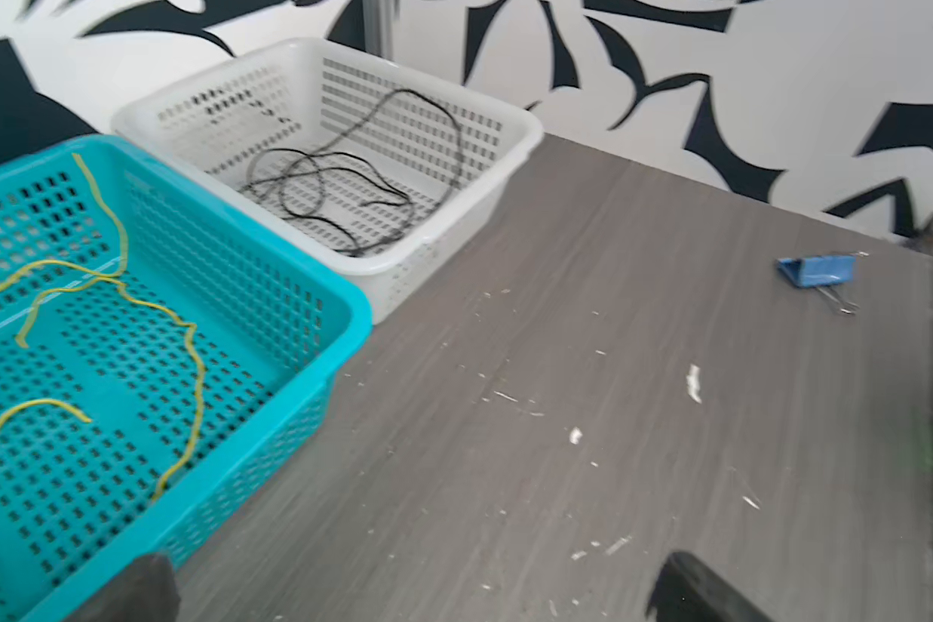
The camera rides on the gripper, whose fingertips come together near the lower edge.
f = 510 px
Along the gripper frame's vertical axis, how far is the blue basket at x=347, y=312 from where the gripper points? 6.4 centimeters down.
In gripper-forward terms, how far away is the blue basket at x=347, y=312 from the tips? Approximately 22.2 centimeters.
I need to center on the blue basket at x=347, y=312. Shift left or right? Left.
